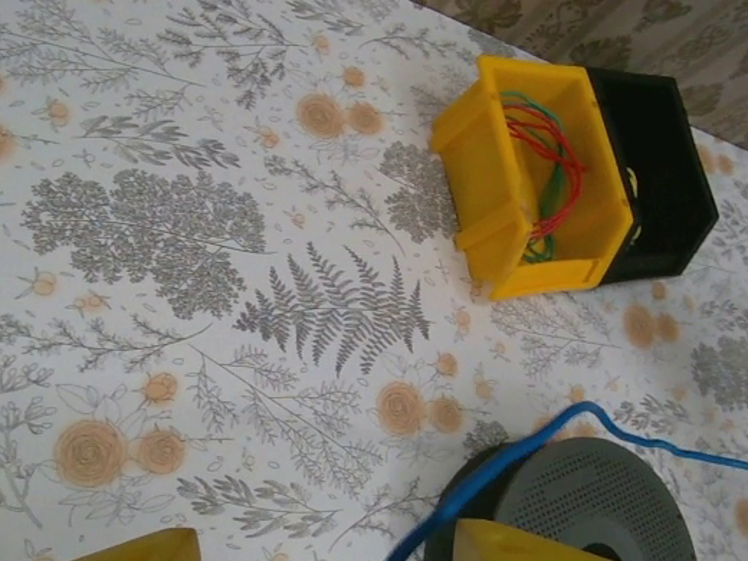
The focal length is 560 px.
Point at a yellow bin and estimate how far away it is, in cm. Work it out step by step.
Pixel: (498, 179)
Edge pixels: (501, 57), (559, 289)
Size in the image = √((559 − 501)² + (289 − 57)²) = 239 px
True size ≈ 18.9 cm
Depth = focal length × true size / size in the image = 560 × 18.9 / 239 = 44.3 cm
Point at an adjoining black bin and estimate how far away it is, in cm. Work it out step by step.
Pixel: (642, 107)
Edge pixels: (647, 75), (661, 276)
Size in the image = √((661 − 647)² + (276 − 75)²) = 201 px
True size ≈ 18.3 cm
Depth = focal length × true size / size in the image = 560 × 18.3 / 201 = 51.0 cm
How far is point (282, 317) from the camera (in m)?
0.397
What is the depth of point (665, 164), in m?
0.531
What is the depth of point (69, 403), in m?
0.330
